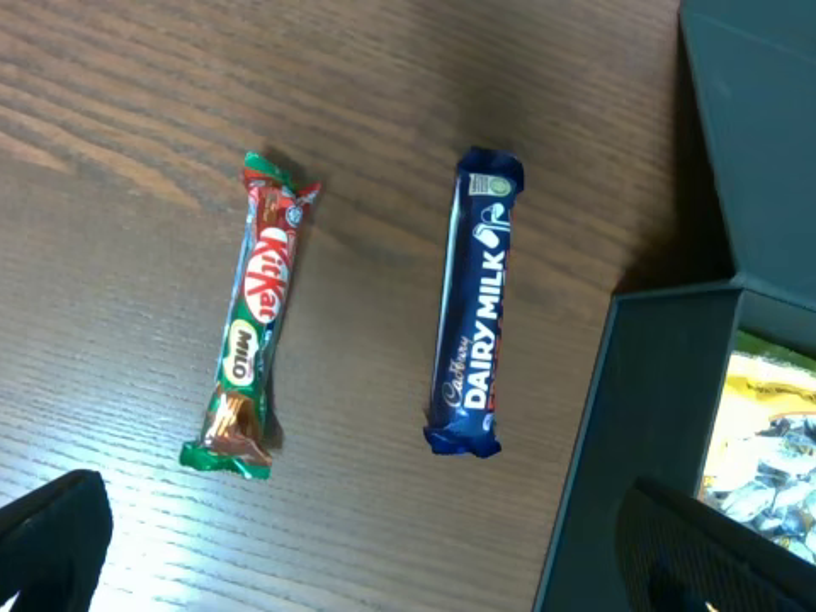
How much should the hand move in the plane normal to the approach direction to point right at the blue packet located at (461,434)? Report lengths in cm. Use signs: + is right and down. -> +4.8, +9.3
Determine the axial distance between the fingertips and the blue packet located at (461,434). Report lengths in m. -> 0.132
